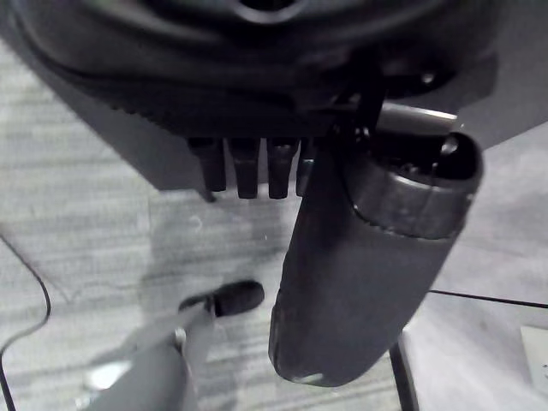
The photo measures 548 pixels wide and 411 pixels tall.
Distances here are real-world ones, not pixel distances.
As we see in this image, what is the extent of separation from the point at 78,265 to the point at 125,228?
0.407 ft

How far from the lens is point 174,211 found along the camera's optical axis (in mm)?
620

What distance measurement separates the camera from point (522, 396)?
35.0 cm

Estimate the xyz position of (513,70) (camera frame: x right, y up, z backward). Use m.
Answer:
(0.144, 0.092, -0.159)

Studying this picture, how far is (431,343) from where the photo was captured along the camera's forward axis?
0.534 metres

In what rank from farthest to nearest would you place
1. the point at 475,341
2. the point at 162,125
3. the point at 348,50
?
1. the point at 475,341
2. the point at 162,125
3. the point at 348,50

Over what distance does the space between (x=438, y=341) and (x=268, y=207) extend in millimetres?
462

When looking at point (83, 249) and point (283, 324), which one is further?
point (83, 249)

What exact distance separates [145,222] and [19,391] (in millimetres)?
444

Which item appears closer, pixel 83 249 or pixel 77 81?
pixel 77 81

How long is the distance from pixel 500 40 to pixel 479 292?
1.359 feet

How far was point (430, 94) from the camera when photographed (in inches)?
2.50

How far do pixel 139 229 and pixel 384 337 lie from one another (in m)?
0.643

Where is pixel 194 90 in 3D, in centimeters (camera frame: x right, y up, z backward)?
(-1.7, 2.5, -5.0)

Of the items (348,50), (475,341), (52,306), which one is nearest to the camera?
(348,50)

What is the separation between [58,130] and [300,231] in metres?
0.791

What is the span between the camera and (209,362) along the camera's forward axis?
0.588 metres

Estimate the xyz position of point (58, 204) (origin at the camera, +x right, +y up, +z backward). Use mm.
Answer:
(-515, 28, -588)

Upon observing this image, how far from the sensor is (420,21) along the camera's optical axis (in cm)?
4.3

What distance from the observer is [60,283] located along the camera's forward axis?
56.7cm

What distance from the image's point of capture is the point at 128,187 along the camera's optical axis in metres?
0.614

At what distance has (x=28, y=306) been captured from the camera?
55.4 cm
